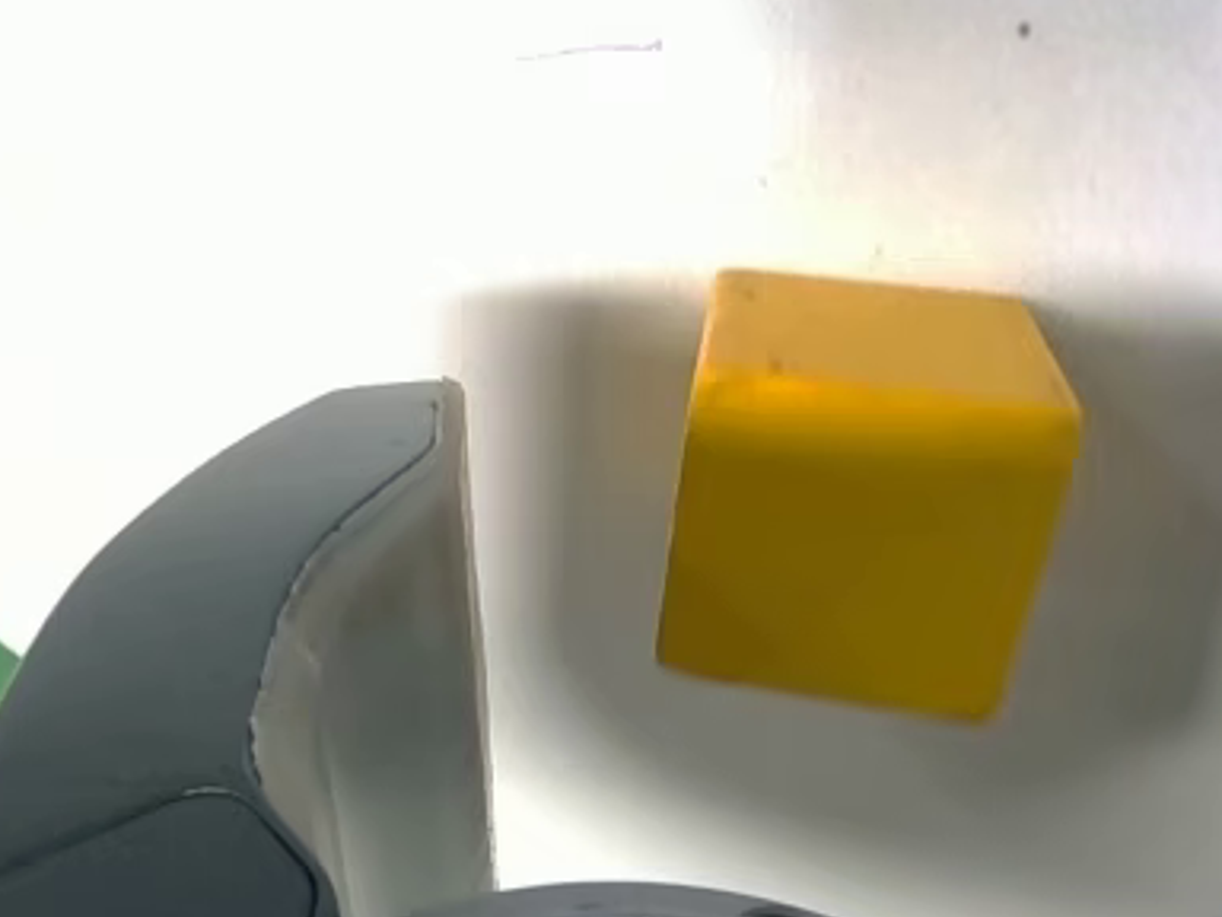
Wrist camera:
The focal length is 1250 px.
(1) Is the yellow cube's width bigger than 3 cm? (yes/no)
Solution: yes
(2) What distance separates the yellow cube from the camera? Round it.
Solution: 14 cm
